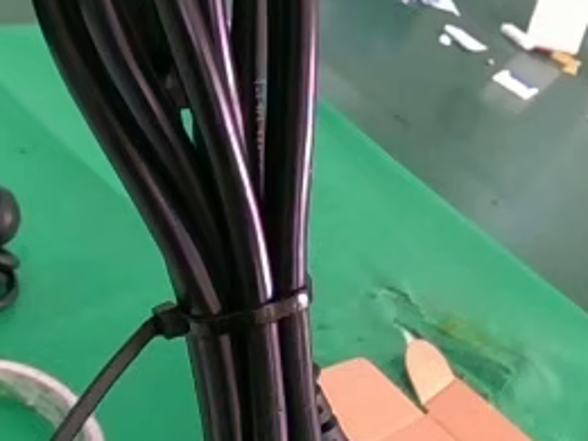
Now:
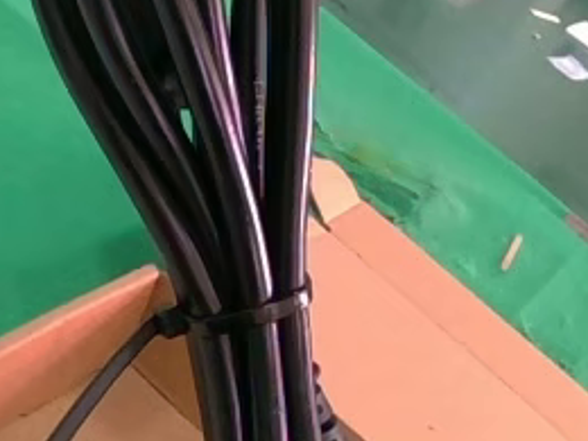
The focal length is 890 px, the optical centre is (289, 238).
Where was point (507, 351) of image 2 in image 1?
out of view
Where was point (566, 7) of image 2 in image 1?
out of view
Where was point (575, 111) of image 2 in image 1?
out of view
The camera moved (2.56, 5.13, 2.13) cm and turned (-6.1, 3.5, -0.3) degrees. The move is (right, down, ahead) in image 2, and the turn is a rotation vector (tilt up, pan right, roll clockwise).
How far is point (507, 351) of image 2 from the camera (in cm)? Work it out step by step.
In image 1: out of view, so can't triangulate
Depth ≈ 50.8 cm
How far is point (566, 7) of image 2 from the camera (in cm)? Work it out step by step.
In image 1: out of view, so can't triangulate
Depth ≈ 391.0 cm
